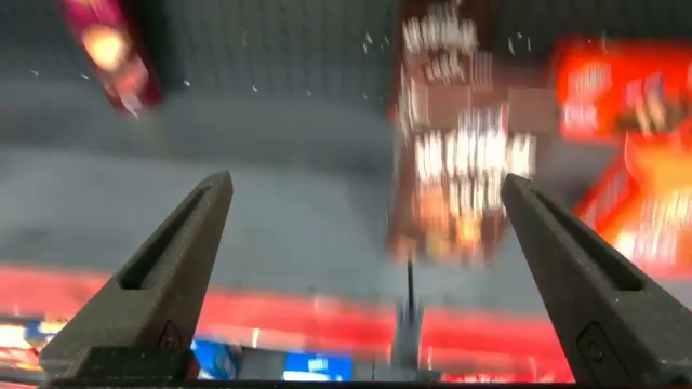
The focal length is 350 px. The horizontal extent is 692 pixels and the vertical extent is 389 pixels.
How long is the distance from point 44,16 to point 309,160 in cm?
39.7

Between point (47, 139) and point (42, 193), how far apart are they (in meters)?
0.098

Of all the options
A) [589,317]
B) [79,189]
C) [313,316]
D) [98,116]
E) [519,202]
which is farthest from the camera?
[98,116]

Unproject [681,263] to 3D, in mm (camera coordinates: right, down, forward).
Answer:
(273, 57, 284)

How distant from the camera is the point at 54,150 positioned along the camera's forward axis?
15.70 inches

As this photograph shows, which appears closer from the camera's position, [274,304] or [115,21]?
[274,304]

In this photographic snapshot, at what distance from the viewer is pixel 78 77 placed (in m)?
0.503

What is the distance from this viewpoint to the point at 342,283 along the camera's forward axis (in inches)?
11.42

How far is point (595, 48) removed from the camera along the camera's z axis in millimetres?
400

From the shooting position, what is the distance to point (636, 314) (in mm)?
71

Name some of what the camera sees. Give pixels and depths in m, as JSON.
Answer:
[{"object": "standing can", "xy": [108, 54], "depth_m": 0.396}, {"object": "red strip", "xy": [270, 313], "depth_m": 0.282}]

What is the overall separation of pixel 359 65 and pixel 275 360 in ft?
1.709

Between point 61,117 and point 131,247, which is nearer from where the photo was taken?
point 131,247

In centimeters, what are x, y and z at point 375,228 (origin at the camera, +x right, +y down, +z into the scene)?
(2.9, 3.3, 32.9)

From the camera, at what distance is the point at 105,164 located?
38.3 centimetres

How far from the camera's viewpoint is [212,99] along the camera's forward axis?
1.544ft

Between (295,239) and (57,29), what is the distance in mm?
440

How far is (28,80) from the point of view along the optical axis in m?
0.508
